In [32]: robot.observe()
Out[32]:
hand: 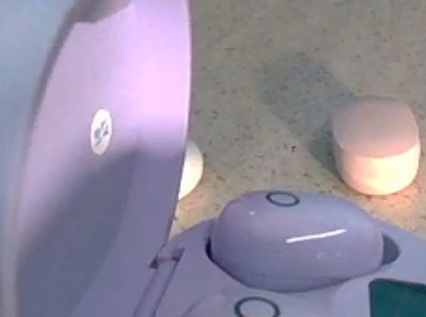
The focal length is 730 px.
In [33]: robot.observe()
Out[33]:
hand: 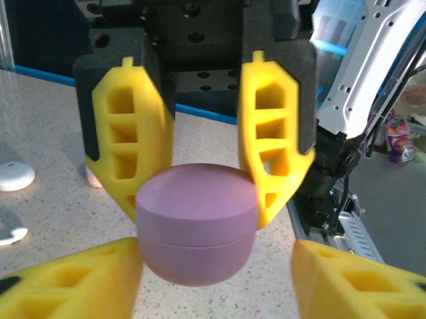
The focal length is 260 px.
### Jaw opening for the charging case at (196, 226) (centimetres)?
4 cm

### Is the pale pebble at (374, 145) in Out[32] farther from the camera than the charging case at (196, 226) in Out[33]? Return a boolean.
true

